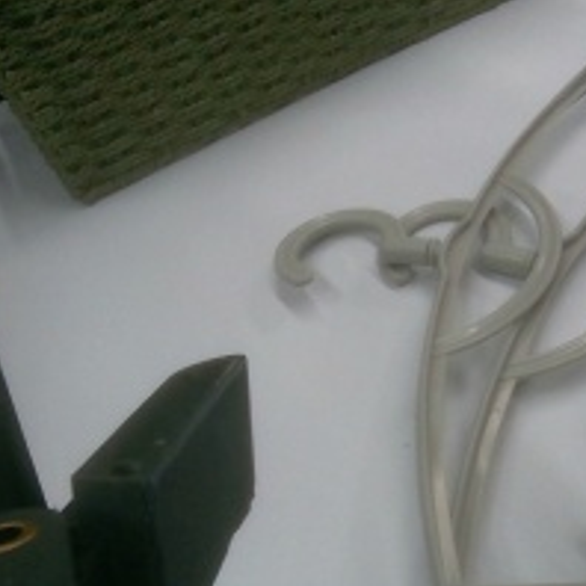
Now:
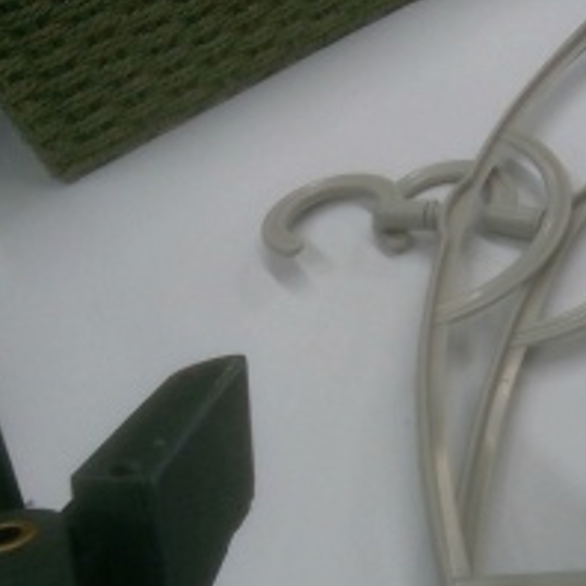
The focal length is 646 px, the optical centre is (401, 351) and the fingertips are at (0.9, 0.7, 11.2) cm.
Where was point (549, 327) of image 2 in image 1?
[538, 361]
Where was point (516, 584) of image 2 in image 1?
out of view
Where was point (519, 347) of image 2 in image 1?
[510, 379]
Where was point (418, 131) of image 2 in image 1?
[422, 170]
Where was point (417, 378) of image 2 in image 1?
[416, 404]
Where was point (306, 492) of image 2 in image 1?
[309, 507]
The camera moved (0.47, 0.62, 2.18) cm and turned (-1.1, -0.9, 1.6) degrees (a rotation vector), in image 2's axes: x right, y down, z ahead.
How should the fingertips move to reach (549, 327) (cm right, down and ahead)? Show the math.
Same point in image 1: (538, 361)
Lens distortion: small
With the camera's turn undone = (538, 361) rotated by (1.1, 0.9, -1.6) degrees = (549, 345)
Shift in y = 345 - 327 = 18 px
Pixels from centre = 345 - 351 = -6 px
Depth = (focal length * move down - pixels from centre * move ahead) / shift = (646 * 0.62 - (-6) * 2.18) / 18 = (400.52 - (-13.08)) / 18 = 413.6 / 18 = 23.0 cm
Right of the camera = (x - centre x) * depth / focal length = (549 - 401) * 23.0 / 646 = 5.3 cm
Down from the camera = (y - centre y) * depth / focal length = (327 - 351) * 23.0 / 646 = -0.9 cm
Offset = (right, down, depth) - fingertips = (5.3, -0.9, 23.0) - (0.9, 0.7, 11.2) = (4.4, -1.6, 11.8) cm
Between the fingers? no
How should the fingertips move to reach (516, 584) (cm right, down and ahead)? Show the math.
Same point in image 1: out of view, so can't triangulate
Depth by eye ≈ 16.4 cm
Right of the camera = (x - centre x) * depth / focal length = (516 - 401) * 16.4 / 646 = 2.9 cm
Down from the camera = (y - centre y) * depth / focal length = (584 - 351) * 16.4 / 646 = 5.9 cm
Offset = (right, down, depth) - fingertips = (2.9, 5.9, 16.4) - (0.9, 0.7, 11.2) = (2.0, 5.2, 5.2) cm
Between the fingers? no
